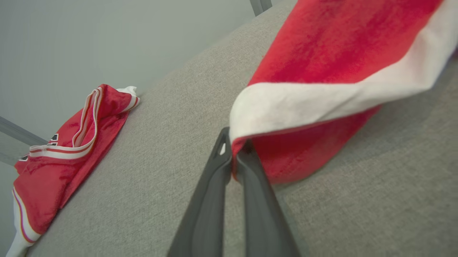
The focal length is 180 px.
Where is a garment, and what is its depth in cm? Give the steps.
Pixel: (58, 164)
Opposite edges: (37, 145), (83, 181)
Size in pixels = sqrt((83 - 37)^2 + (181 - 145)^2) = 58 px
Actual size ≈ 7.0 cm
Depth = focal length * actual size / size in pixels = 180 * 7.0 / 58 = 21.7 cm
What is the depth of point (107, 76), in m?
0.539
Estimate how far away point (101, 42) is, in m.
0.482
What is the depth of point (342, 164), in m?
0.109
